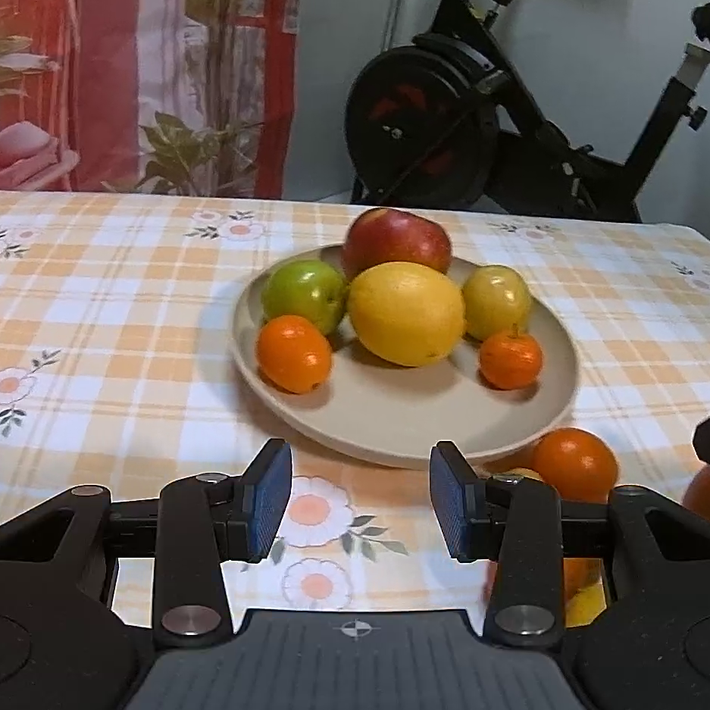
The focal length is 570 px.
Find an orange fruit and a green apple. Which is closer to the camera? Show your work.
Orange fruit: pixel (291, 348), depth ≈ 27.7 cm
Green apple: pixel (312, 289), depth ≈ 30.5 cm
Depths: 27.7 < 30.5
Closer to the camera: orange fruit
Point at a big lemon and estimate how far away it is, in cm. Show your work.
Pixel: (405, 310)
Edges: (348, 314), (464, 314)
Apparent size = 464 - 348 = 116 px
Physical size ≈ 6.1 cm
Distance from the camera = focal length · physical size / apparent size = 570 · 6.1 / 116 = 30.0 cm
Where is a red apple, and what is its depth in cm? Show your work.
Pixel: (383, 235)
Edges: (343, 245), (448, 237)
Apparent size = √((448 - 343)² + (245 - 237)²) = 105 px
Physical size ≈ 6.5 cm
Distance from the camera = focal length · physical size / apparent size = 570 · 6.5 / 105 = 35.3 cm
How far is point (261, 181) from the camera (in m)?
1.086
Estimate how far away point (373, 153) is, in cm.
152.4
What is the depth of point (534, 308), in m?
0.351
